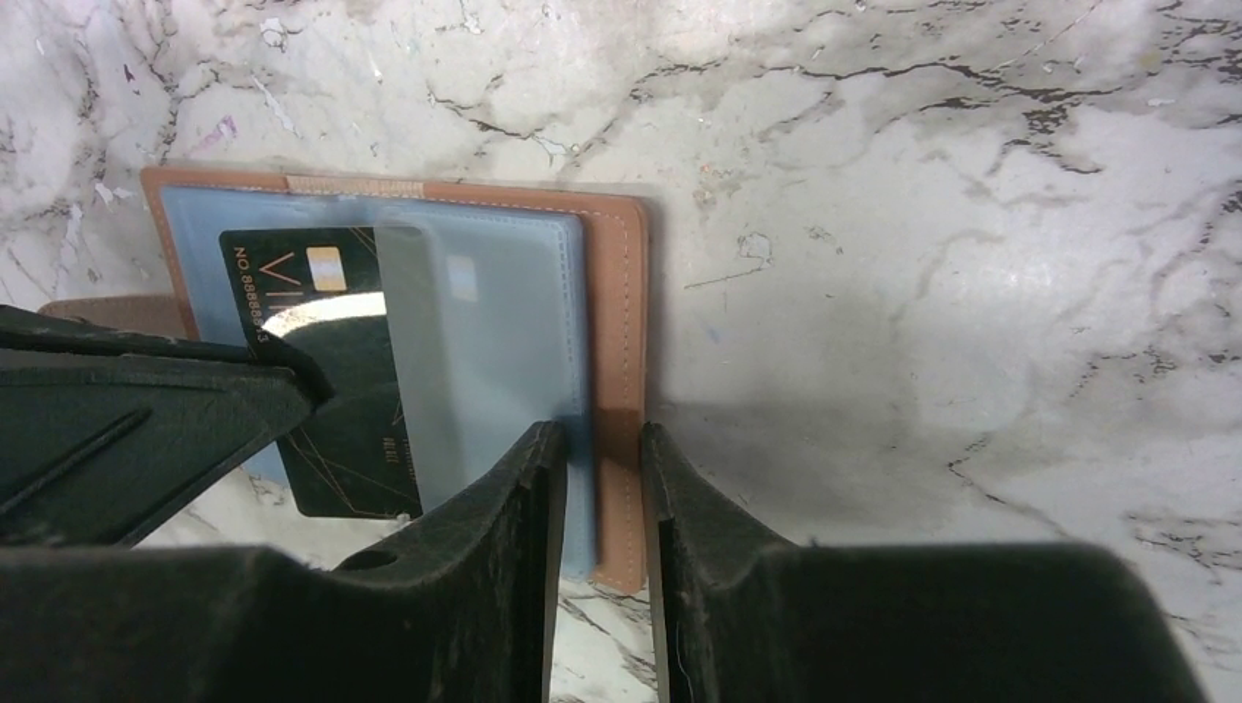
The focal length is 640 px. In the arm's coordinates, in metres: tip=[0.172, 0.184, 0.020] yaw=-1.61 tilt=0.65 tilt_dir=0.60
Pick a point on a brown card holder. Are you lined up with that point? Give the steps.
Brown card holder: at (614, 218)
Spot straight below the gripper: (605, 432)
Error right in the picture ≈ 0.003 m
Error up in the picture ≈ 0.050 m
Picture right, in the arm's axes = (cos(yaw), sin(yaw)) = (cos(-1.61), sin(-1.61)) = (-0.039, -0.999)
Picture up, in the arm's axes = (-sin(yaw), cos(yaw)) = (0.999, -0.039)
Move = error right × picture right + error up × picture up = 0.003 × (-0.039, -0.999) + 0.050 × (0.999, -0.039) = (0.050, -0.005) m
New position = tip + move = (0.172, 0.184) + (0.050, -0.005) = (0.222, 0.179) m
Distance to move = √(0.050² + (-0.005)²) = 0.050 m
Lined up (within 0.02 m)? 0.050 ≥ 0.02, so no
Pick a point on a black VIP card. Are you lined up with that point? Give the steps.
Black VIP card: at (303, 271)
Spot straight below the gripper: (605, 432)
Error right in the picture ≈ -0.079 m
Error up in the picture ≈ 0.034 m
Picture right, in the arm's axes = (cos(yaw), sin(yaw)) = (cos(-1.61), sin(-1.61)) = (-0.039, -0.999)
Picture up, in the arm's axes = (-sin(yaw), cos(yaw)) = (0.999, -0.039)
Move = error right × picture right + error up × picture up = -0.079 × (-0.039, -0.999) + 0.034 × (0.999, -0.039) = (0.037, 0.078) m
New position = tip + move = (0.172, 0.184) + (0.037, 0.078) = (0.209, 0.262) m
Distance to move = √(0.037² + 0.078²) = 0.086 m
Lined up (within 0.02 m)? 0.086 ≥ 0.02, so no
